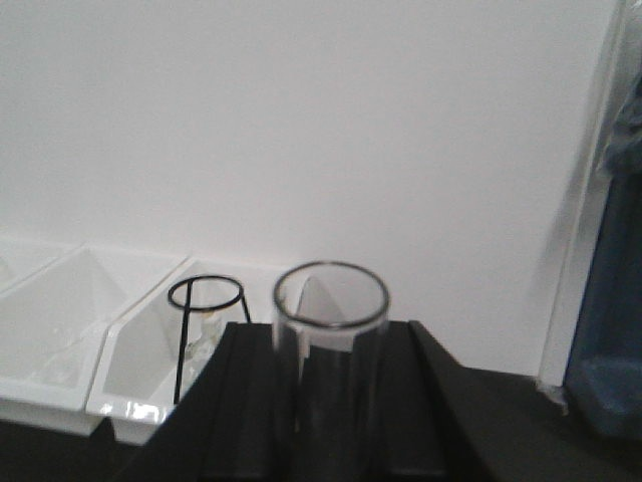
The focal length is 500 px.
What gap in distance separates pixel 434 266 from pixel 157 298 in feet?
1.08

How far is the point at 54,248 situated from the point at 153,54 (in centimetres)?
30.9

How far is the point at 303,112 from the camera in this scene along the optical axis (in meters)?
0.58

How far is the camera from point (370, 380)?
0.299ft

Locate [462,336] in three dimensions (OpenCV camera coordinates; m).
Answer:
(0.180, 0.142, 0.631)

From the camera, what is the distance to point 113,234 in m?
0.68

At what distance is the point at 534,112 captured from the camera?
1.761ft

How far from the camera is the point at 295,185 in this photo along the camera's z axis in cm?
61.1

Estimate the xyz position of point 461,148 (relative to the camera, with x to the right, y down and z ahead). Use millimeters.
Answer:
(159, -87, 561)

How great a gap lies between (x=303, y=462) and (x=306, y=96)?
1.720 ft

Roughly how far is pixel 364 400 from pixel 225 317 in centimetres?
47.7

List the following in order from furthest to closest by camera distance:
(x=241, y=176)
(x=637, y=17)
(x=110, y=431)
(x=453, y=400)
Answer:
1. (x=241, y=176)
2. (x=110, y=431)
3. (x=637, y=17)
4. (x=453, y=400)

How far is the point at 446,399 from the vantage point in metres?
0.08

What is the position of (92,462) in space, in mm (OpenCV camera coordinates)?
(-218, 227, 480)

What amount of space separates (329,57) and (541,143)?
25.0 centimetres

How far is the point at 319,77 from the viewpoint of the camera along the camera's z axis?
0.57 meters

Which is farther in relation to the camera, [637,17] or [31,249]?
[31,249]

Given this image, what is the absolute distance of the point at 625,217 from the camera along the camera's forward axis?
0.52 meters

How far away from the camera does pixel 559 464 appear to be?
0.07m

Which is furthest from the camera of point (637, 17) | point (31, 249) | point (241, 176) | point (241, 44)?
point (31, 249)

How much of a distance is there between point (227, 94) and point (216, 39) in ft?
0.20

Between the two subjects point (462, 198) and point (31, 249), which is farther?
point (31, 249)

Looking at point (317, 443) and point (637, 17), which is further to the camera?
point (637, 17)
